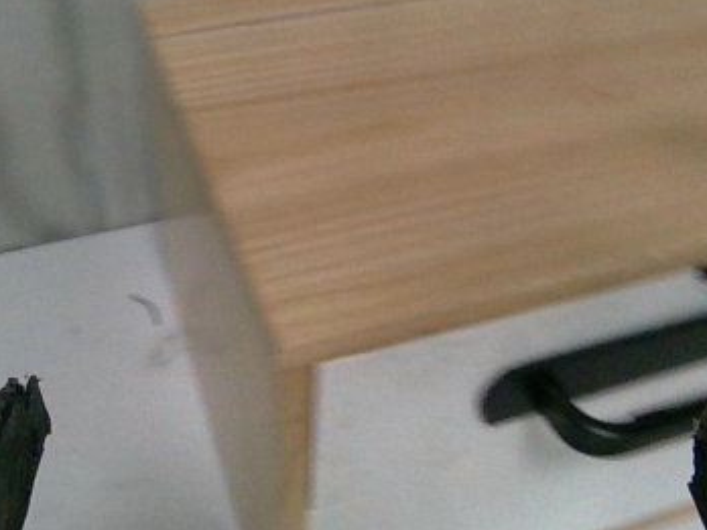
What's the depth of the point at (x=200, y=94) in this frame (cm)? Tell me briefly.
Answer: About 35.5 centimetres.
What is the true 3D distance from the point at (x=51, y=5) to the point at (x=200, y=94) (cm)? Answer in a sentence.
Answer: I'd say 16.6 centimetres.
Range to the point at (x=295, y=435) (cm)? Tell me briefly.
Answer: 26.8 centimetres, roughly.
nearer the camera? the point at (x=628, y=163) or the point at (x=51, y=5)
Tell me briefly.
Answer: The point at (x=628, y=163).
